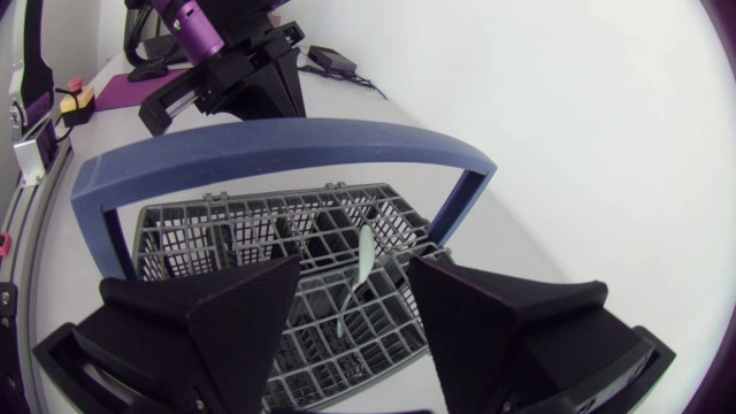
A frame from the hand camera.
distance to point (507,205) minus distance to point (454,374) (m):
0.524
point (505,257) depth (from camera) (m):
0.438
camera depth of point (466,121) (m):
0.667
